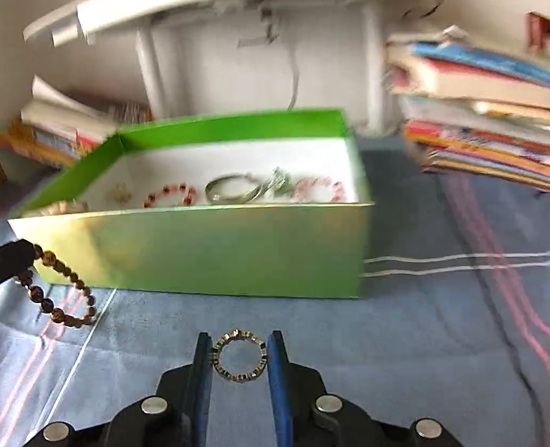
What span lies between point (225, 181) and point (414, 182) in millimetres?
207

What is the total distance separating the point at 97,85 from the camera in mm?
540

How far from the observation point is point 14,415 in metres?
0.14

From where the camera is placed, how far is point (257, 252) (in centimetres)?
19.8

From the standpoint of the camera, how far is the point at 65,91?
21.35 inches

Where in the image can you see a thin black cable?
(518, 367)

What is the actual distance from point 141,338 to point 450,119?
13.72 inches

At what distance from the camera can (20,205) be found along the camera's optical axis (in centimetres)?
41.3

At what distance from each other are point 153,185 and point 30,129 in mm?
312

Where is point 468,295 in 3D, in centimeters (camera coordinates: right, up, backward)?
(14.1, -4.8, -20.5)

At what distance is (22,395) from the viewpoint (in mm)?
153

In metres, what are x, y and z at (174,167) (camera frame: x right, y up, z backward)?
(-0.118, 0.069, -0.379)

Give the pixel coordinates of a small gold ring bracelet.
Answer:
(239,356)

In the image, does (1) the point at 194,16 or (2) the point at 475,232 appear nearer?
(2) the point at 475,232

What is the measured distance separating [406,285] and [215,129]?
10.37 inches

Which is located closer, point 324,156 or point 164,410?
point 164,410

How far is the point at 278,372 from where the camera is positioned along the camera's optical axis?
0.09m

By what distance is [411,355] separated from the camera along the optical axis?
0.17 m
